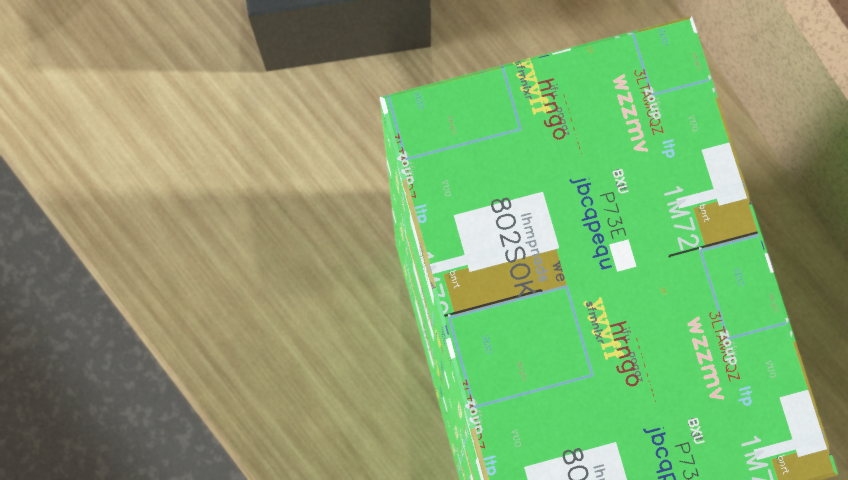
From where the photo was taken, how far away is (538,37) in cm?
50.8

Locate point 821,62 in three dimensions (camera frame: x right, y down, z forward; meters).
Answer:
(0.105, -0.047, 0.428)

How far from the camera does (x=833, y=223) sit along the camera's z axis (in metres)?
0.486

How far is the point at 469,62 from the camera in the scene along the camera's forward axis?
0.507 meters

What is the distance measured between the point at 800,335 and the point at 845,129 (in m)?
0.078

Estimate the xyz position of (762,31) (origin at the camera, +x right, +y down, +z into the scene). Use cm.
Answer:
(9.5, -5.9, 45.6)

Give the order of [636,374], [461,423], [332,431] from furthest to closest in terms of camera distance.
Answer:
[332,431], [461,423], [636,374]

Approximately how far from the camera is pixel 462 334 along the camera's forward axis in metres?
0.331

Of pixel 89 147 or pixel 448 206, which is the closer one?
pixel 448 206

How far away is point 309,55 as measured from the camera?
497 mm

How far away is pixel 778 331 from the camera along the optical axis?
0.330m

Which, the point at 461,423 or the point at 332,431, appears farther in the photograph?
the point at 332,431

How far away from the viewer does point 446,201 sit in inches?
13.25

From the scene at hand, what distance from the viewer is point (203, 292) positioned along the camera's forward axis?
49.2 centimetres

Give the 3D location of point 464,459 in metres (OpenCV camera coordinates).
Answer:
(0.010, 0.055, 0.403)

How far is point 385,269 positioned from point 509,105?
0.160 meters

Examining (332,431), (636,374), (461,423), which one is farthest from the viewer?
(332,431)

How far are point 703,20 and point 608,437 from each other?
0.206 meters

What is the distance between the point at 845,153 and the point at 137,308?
21.3cm

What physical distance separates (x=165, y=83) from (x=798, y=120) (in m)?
0.193

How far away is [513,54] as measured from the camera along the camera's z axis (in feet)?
1.664

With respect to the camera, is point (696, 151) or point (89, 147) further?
point (89, 147)

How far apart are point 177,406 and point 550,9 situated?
0.961 meters
